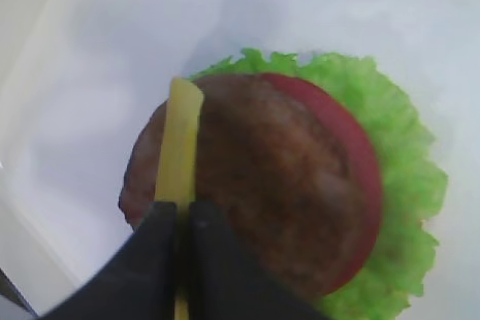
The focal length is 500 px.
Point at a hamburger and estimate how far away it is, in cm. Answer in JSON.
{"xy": [323, 180], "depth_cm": 16.3}
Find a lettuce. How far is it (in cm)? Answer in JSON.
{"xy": [370, 301], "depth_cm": 17.9}
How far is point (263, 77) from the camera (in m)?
0.183
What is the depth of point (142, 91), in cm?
24.8
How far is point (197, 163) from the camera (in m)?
0.188
